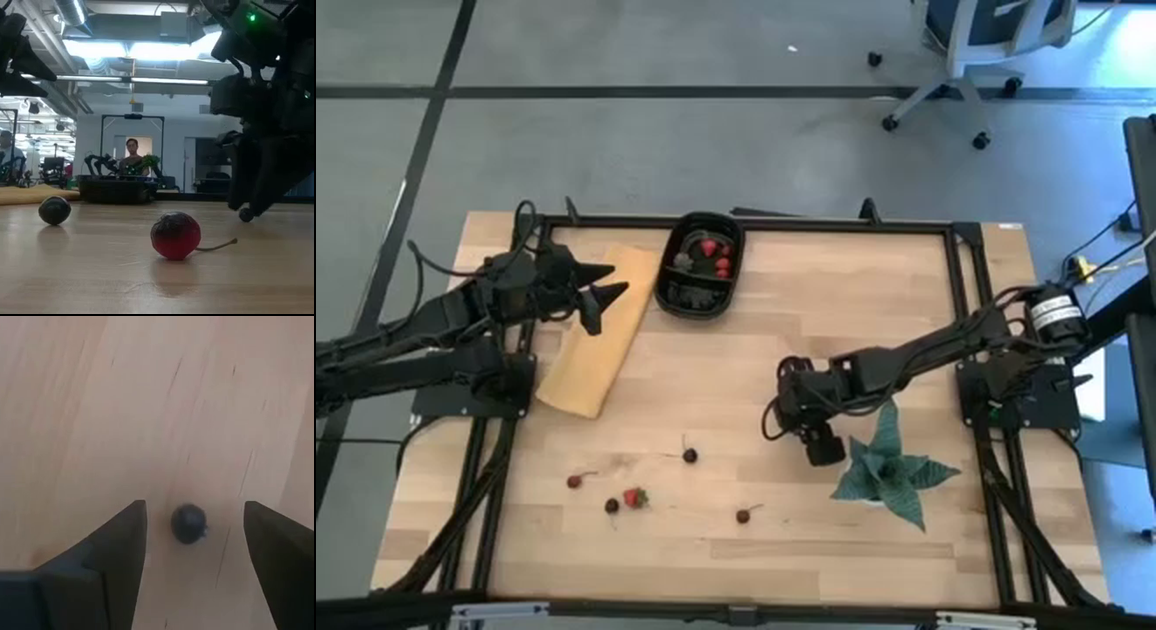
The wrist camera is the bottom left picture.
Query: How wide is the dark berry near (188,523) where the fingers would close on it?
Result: 0.5 in
